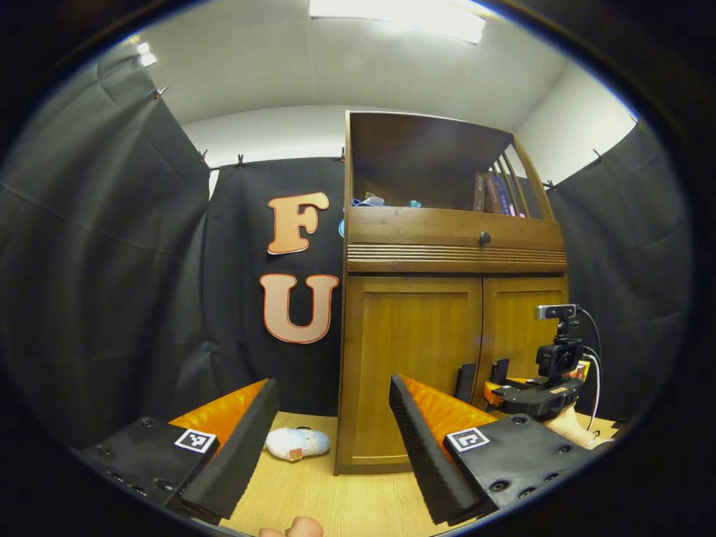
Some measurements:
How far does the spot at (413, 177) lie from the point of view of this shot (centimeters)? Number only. 91.9
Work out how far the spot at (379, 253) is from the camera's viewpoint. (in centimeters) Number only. 45.3
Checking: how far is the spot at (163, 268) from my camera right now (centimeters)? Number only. 64.2
